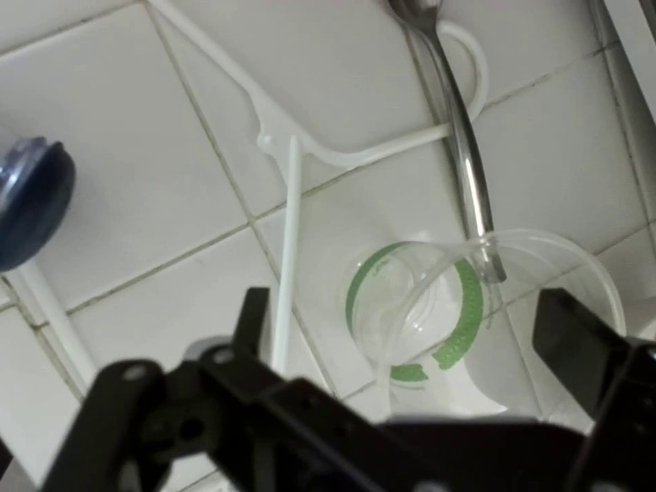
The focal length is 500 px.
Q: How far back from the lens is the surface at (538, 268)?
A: 30.7 cm
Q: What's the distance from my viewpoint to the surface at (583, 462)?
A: 7.5 cm
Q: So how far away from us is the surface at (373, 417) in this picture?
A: 29.1 cm
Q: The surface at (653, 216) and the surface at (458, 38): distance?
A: 17.7 cm
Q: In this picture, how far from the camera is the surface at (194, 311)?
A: 24.8 cm
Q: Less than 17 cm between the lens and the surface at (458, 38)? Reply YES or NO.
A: NO
